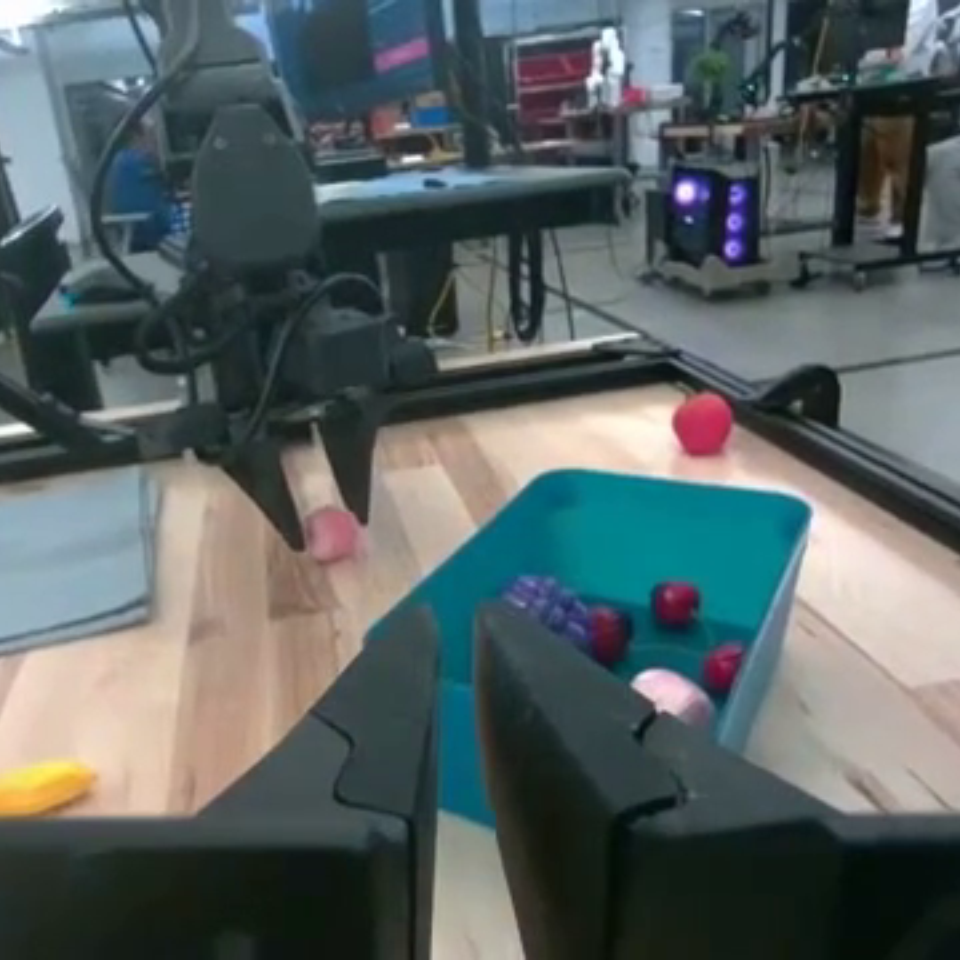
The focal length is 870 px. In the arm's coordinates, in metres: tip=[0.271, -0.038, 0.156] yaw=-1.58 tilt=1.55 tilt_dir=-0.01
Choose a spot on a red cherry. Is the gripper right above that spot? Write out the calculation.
Red cherry: at (716, 662)
Going straight down, the gripper lands: below the image
Gap right in the image ~ 0.123 m
Gap up in the image ~ 0.213 m
Image right, in the arm's axes = (cos(yaw), sin(yaw)) = (cos(-1.58), sin(-1.58)) = (-0.009, -1.000)
Image up, in the arm's axes = (-sin(yaw), cos(yaw)) = (1.000, -0.009)
Move = gap right * image right + gap up * image up = 0.123 * (-0.009, -1.000) + 0.213 * (1.000, -0.009) = (0.212, -0.125) m
New position = tip + move = (0.271, -0.038) + (0.212, -0.125) = (0.483, -0.163) m
Length of the move = sqrt(0.212**2 + (-0.125)**2) = 0.246 m
Lined up (within 0.02 m)? 0.246 >= 0.02, so no
